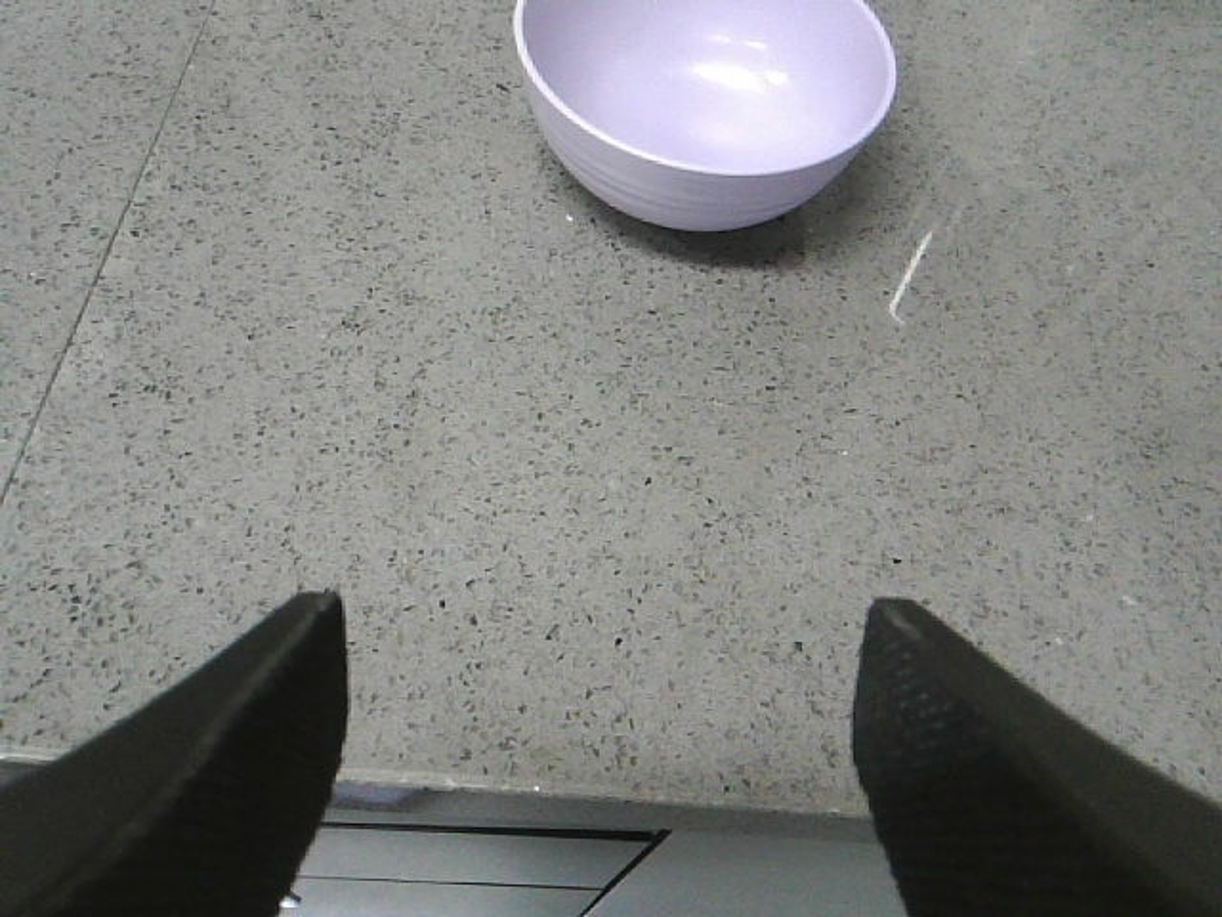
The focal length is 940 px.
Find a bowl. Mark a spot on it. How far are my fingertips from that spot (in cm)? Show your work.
Where the fingertips would meet: at (608, 663), depth ~ 12.0 cm
Bowl: at (701, 113), depth ~ 38.2 cm
Ahead = object depth - fingertip depth = 38.2 - 12.0 = 26.2 cm
Right of the fingertips ~ 3.8 cm
Down from the fingertips ~ -15.7 cm
Distance = sqrt(ahead**2 + right**2 + down**2) = sqrt(26.2**2 + 3.8**2 + (-15.7)**2) = 30.8 cm
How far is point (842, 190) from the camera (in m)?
0.384
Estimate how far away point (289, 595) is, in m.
0.271
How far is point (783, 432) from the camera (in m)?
0.320
